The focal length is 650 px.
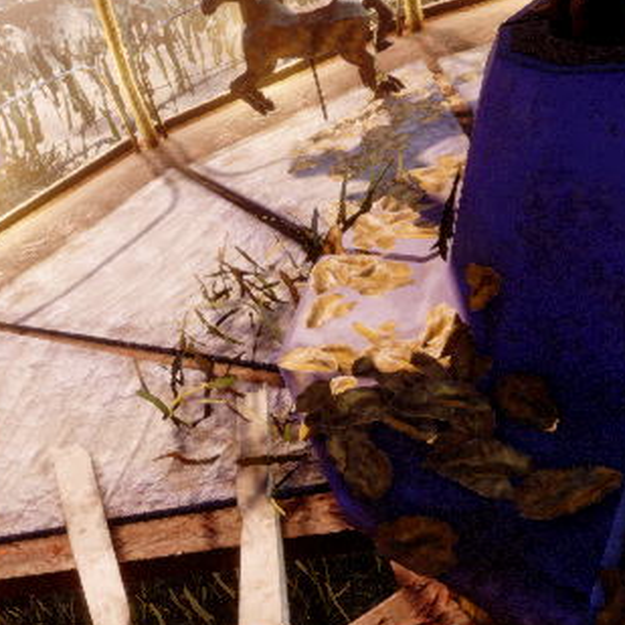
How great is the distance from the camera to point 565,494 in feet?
3.31

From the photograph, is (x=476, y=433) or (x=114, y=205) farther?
(x=114, y=205)

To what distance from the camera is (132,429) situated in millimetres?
2236

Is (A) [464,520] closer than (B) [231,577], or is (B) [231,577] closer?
(A) [464,520]

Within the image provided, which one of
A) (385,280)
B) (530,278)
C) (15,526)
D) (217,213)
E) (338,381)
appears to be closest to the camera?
(530,278)

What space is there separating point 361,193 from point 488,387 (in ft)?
6.92

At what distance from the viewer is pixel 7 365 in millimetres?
2790

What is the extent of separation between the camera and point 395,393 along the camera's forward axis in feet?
4.12

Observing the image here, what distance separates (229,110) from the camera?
459 centimetres

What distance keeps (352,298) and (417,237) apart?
0.25 meters

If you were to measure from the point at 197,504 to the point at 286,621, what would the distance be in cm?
49

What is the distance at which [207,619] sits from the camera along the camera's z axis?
2.98 meters

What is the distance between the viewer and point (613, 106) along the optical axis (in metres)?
0.98

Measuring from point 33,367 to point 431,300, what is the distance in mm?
1957

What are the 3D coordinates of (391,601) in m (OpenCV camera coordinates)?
(0.18, 0.69, 1.53)

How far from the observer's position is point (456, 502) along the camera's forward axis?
3.41ft

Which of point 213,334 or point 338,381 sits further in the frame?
point 213,334

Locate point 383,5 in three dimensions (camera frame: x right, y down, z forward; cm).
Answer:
(35, -166, 378)

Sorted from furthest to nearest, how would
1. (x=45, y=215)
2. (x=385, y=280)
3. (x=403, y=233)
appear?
(x=45, y=215)
(x=403, y=233)
(x=385, y=280)

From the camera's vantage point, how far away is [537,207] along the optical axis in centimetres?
110

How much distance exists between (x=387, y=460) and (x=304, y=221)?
84.0 inches

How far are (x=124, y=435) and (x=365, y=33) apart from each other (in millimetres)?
2657

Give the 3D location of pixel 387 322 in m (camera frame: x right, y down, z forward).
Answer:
(0.15, 0.03, 1.48)
